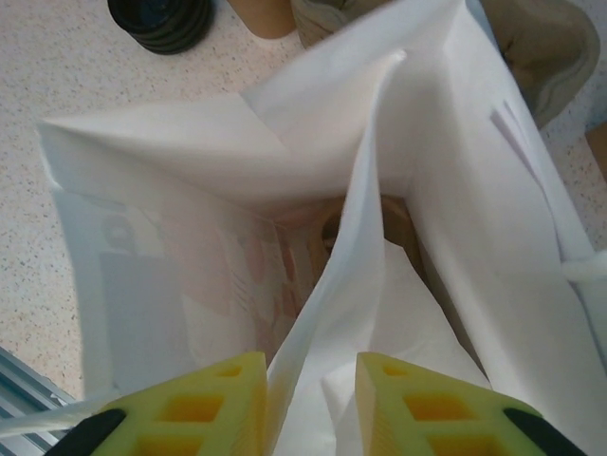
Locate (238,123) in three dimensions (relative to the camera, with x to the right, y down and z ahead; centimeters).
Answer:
(-2.0, -3.2, 11.0)

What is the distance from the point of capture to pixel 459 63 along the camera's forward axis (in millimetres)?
89

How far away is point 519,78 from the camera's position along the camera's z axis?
27.4 cm

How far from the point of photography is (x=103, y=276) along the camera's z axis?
0.341 feet

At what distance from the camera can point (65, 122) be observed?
9.8cm

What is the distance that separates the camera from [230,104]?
9.9cm

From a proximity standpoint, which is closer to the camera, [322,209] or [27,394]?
[322,209]

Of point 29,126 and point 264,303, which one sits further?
point 29,126

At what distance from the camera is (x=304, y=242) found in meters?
0.31

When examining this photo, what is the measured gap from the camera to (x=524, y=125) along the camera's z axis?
7.9 cm

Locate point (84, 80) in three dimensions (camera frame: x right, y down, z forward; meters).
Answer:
(-0.244, -0.168, 0.407)

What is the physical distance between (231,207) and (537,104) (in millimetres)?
202

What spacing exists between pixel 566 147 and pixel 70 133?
0.36m

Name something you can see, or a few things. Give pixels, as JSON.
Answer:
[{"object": "white bag wall", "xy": [327, 314]}]

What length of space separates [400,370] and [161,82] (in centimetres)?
40.1

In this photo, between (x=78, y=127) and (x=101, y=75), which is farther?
(x=101, y=75)

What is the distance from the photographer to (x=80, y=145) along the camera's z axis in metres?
0.10

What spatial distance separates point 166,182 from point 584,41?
26.9 centimetres
